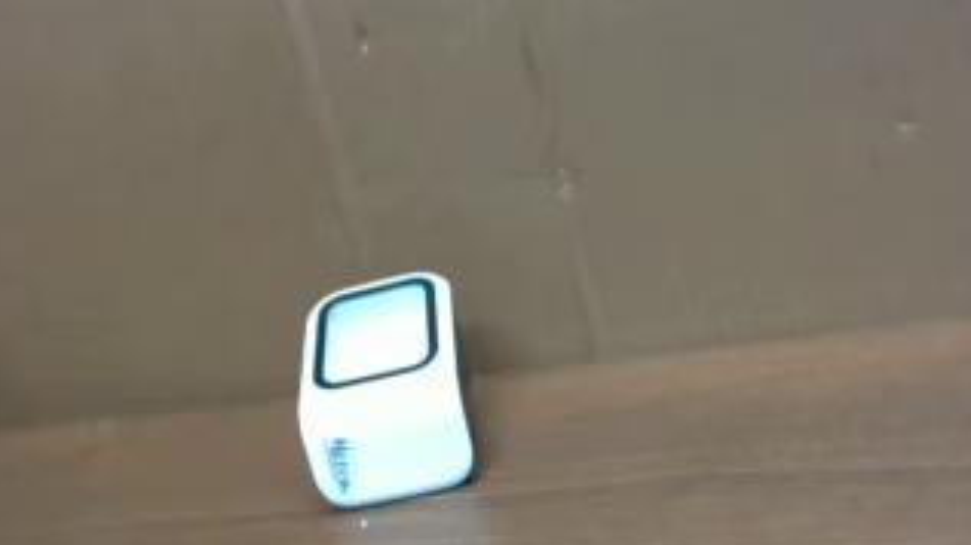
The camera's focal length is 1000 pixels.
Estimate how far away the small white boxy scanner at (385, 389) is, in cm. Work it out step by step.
True span ~ 9.2 cm
Endpoints: (299, 406), (465, 375)
Span in pixels = sqrt((465 - 299)**2 + (406 - 375)**2) = 169 px
Depth = focal length * true span / span in pixels = 1000 * 9.2 / 169 = 54.4 cm
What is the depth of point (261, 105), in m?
0.644
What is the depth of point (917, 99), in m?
0.528
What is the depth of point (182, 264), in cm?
72.4
